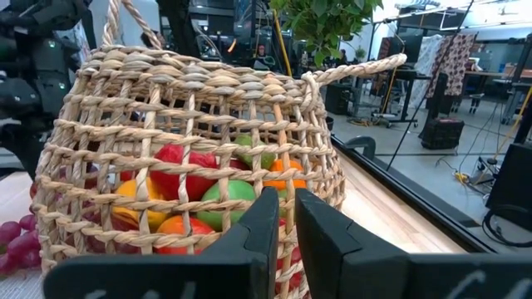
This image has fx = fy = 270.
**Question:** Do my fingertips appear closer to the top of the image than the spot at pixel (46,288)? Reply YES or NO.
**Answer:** YES.

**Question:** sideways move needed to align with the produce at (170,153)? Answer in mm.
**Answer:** I'd say 74 millimetres to the left.

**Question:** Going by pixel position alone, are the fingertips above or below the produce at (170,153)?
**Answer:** The fingertips appear below the produce at (170,153) in the frame.

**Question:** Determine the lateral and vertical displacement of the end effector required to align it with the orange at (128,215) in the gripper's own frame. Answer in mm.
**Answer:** The gripper should go 100 millimetres to the left and 46 millimetres down.

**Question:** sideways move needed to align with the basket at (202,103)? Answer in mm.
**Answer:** I'd say 57 millimetres to the left.

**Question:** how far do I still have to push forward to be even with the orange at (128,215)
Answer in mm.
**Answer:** I'd say 55 millimetres.

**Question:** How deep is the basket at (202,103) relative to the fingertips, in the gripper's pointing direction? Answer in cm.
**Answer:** Around 10.5 centimetres to go.

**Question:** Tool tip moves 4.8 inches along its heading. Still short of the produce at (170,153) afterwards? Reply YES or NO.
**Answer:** NO.

